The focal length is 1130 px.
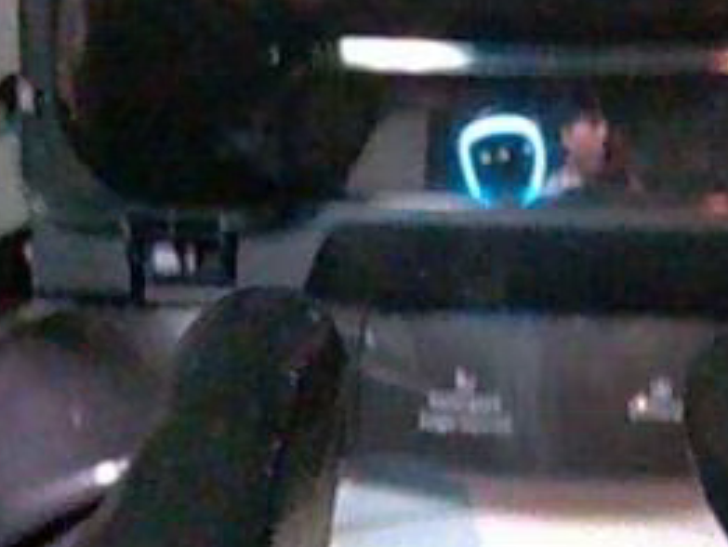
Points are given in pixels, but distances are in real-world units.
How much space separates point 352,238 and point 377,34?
0.285 feet

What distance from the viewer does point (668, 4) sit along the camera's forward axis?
0.413m

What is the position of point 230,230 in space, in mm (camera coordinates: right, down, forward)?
(-57, -19, 489)

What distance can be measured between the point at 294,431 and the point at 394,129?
397 mm

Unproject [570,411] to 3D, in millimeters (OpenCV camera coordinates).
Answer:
(87, 58, 467)

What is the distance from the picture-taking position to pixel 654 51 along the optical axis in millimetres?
425

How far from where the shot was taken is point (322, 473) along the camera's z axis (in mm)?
87

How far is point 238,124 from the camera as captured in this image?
468 millimetres

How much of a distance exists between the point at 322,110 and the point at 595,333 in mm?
145

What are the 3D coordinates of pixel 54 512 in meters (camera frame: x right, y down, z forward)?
(-0.128, 0.099, 0.477)

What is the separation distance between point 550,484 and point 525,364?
0.167ft

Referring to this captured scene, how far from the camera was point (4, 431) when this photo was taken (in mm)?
469

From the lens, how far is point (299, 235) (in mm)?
485

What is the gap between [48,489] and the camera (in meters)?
0.477

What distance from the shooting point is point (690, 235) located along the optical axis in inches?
17.75

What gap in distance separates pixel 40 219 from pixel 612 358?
0.256 m

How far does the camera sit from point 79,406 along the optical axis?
1.633 feet

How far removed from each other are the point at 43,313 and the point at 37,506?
0.087 meters
